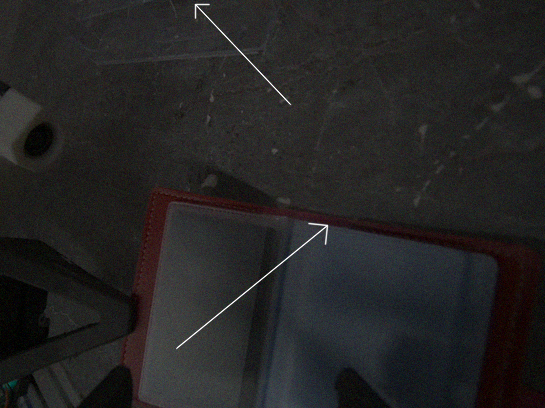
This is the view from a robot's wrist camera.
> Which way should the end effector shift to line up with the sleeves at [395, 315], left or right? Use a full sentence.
Horizontally, the sleeves at [395, 315] is offset from the gripper to the right.
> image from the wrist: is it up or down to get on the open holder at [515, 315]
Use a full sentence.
To face the open holder at [515, 315] head-on, the arm should shift in its camera frame up.
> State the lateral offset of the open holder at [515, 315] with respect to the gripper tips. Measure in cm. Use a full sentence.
Seen from the wrist camera, the open holder at [515, 315] is offset from the fingertips by 9.1 centimeters to the right.
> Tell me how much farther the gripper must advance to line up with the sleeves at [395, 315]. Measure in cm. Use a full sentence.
Along the tool axis, the sleeves at [395, 315] sits beyond the tool tip by 1.6 centimeters.
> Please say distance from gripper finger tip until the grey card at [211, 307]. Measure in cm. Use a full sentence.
The gap from the gripper tips to the grey card at [211, 307] is around 4.6 centimeters.
